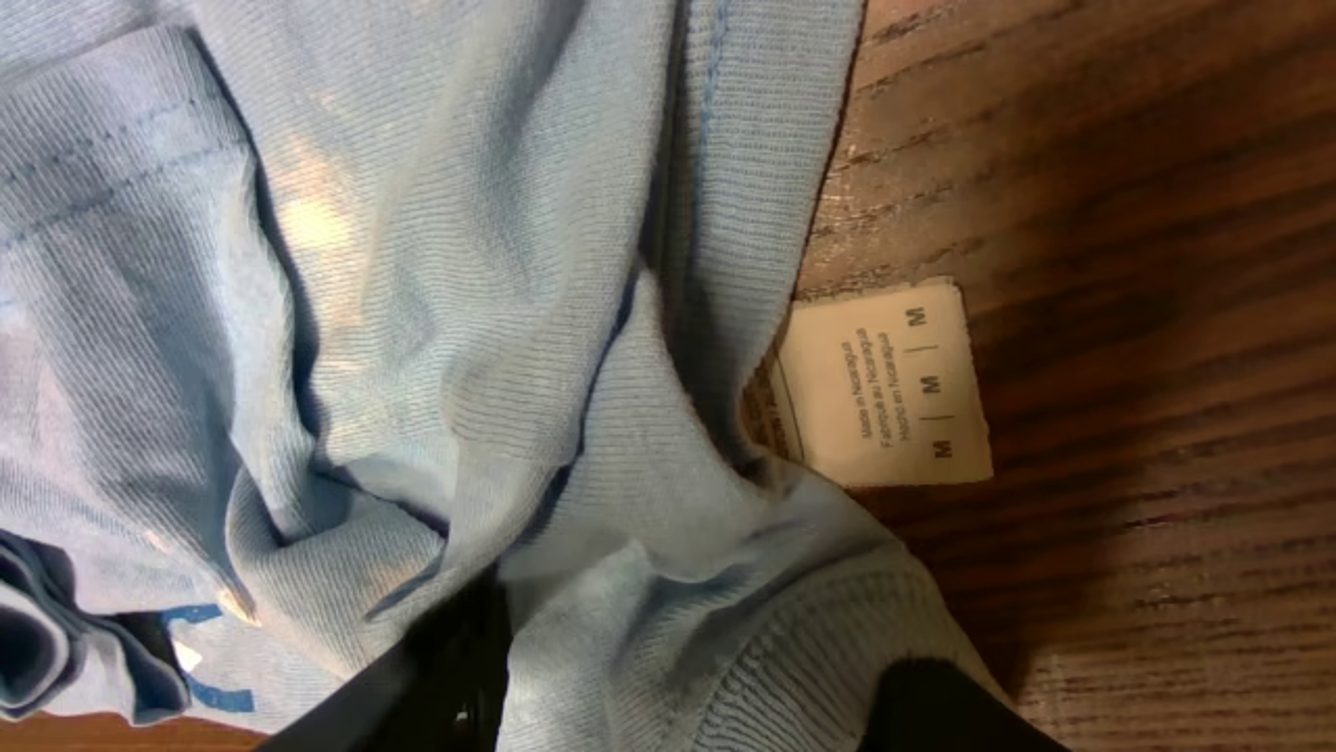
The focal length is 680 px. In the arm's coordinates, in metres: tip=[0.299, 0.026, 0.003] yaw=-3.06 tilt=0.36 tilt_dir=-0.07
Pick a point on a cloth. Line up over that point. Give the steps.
Cloth: at (406, 228)
Where the gripper would land: (660, 621)
Error right in the picture ≈ -0.033 m
Error up in the picture ≈ 0.052 m
Picture right, in the arm's axes = (cos(yaw), sin(yaw)) = (cos(-3.06), sin(-3.06)) = (-0.997, -0.082)
Picture up, in the arm's axes = (-sin(yaw), cos(yaw)) = (0.082, -0.997)
Move = error right × picture right + error up × picture up = -0.033 × (-0.997, -0.082) + 0.052 × (0.082, -0.997) = (0.037, -0.049) m
Goal = tip + move = (0.299, 0.026) + (0.037, -0.049) = (0.336, -0.023) m
Distance to move = √(0.037² + (-0.049)²) = 0.061 m
Already lined up (within 0.02 m)? 0.061 ≥ 0.02, so no
